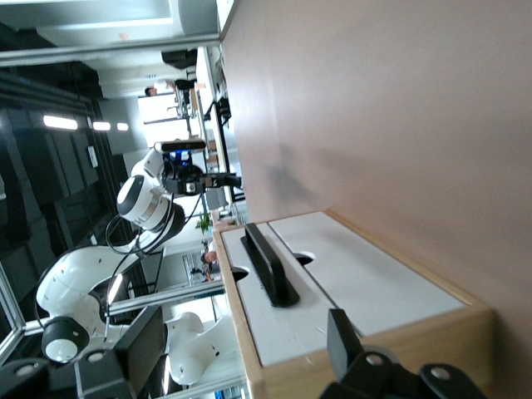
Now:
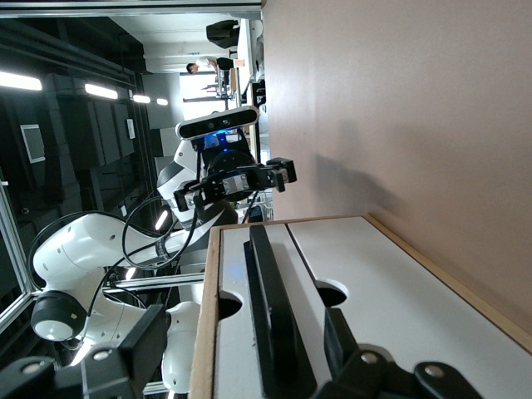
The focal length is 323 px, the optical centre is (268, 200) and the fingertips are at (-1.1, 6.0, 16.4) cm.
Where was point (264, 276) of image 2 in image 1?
[264, 249]
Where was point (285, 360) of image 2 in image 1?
[281, 289]
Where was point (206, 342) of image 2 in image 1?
[233, 291]
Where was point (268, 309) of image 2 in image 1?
[269, 262]
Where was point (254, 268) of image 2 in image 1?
[254, 249]
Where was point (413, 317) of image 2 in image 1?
[353, 263]
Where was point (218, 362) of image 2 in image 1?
[243, 298]
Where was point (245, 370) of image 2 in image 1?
[259, 299]
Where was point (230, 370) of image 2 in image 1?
[251, 300]
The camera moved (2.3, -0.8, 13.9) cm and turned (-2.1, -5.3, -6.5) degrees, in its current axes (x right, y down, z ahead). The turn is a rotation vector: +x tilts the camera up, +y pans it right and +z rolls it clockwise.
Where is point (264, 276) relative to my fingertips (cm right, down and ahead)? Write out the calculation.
Same point in image 1: (264, 249)
Lens distortion: small
Without the rotation = (264, 249) rotated by (2.1, 5.3, 6.5) degrees = (289, 238)
Shift in y = 238 - 276 = -38 px
Pixels from centre = 238 - 200 = 38 px
Depth = (focal length * move down - pixels from centre * move ahead) / shift = (323 * (-0.8) - 38 * 13.9) / (-38) = (-258.4 - 528.2) / (-38) = -786.6 / (-38) = 20.7 cm
Right of the camera = (x - centre x) * depth / focal length = (264 - 268) * 20.7 / 323 = -0.3 cm
Down from the camera = (y - centre y) * depth / focal length = (276 - 200) * 20.7 / 323 = 4.9 cm
Offset = (right, down, depth) - fingertips = (-0.3, 4.9, 20.7) - (-1.1, 6.0, 16.4) = (0.8, -1.1, 4.3) cm
Between the fingers? no
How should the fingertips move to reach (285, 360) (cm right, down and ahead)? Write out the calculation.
Same point in image 1: (281, 289)
Lens distortion: small
Without the rotation = (281, 289) rotated by (2.1, 5.3, 6.5) degrees = (301, 280)
Shift in y = 280 - 360 = -80 px
Pixels from centre = 280 - 200 = 80 px
Depth = (focal length * move down - pixels from centre * move ahead) / shift = (323 * (-0.8) - 80 * 13.9) / (-80) = (-258.4 - 1112) / (-80) = -1370.4 / (-80) = 17.1 cm
Right of the camera = (x - centre x) * depth / focal length = (285 - 268) * 17.1 / 323 = 0.9 cm
Down from the camera = (y - centre y) * depth / focal length = (360 - 200) * 17.1 / 323 = 8.5 cm
Offset = (right, down, depth) - fingertips = (0.9, 8.5, 17.1) - (-1.1, 6.0, 16.4) = (2.0, 2.5, 0.7) cm
Between the fingers? no
